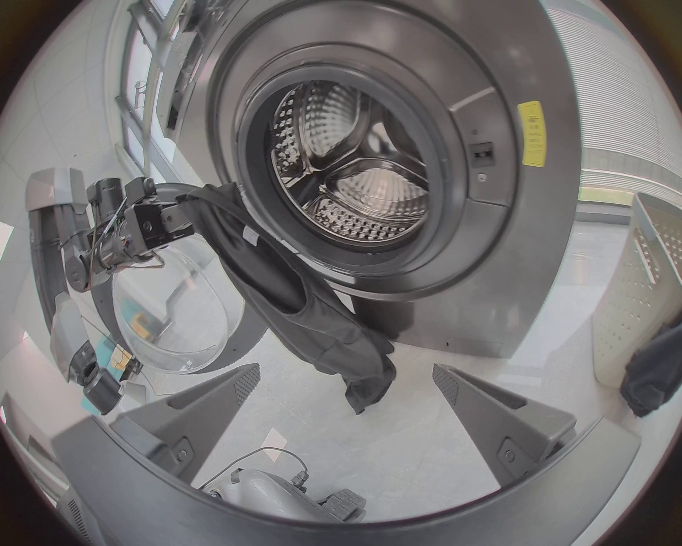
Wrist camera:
- In this image, is the spot at [306, 104] over 200 millimeters away from the camera? (Y/N)
- Y.
- Depth estimate for the spot at [393, 430], please. Use mm.
- 358 millimeters.
- distance from camera to the spot at [489, 256], in mm?
- 185 millimeters.
- The spot at [457, 361] is how far from the camera, in mm?
- 403 millimeters.
- Where along the depth axis is the spot at [415, 265], counting from the camera, in mm?
- 259 millimeters.
- Which of the spot at [477, 261] and the spot at [480, 133] is at the front, depth-wise?
- The spot at [480, 133].
- How far apart, point to point, are the spot at [480, 133] and the spot at [457, 361], in mm?
- 493 millimeters.
